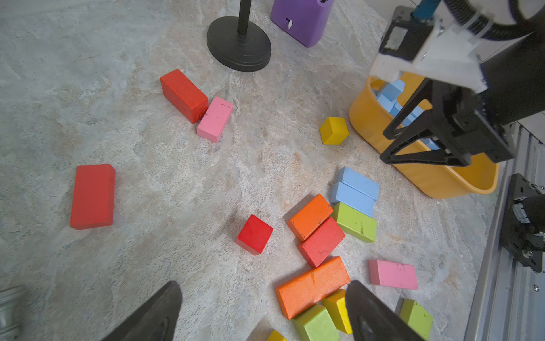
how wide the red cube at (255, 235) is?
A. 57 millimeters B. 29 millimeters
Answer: B.
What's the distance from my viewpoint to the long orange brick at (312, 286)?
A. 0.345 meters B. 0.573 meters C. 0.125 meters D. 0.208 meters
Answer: D.
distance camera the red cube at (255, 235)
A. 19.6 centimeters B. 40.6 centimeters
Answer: A.
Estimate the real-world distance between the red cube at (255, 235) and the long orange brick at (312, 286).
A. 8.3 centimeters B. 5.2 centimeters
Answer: A.
